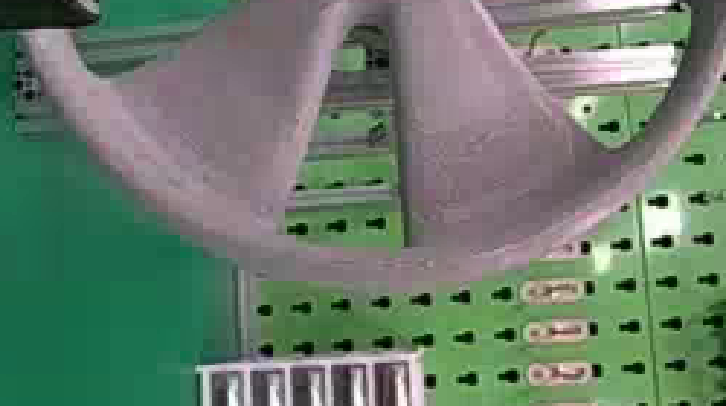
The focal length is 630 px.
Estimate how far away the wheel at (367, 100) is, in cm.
22.9
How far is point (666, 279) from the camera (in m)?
0.76
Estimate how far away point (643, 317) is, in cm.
75.6
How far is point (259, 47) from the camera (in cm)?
23.8
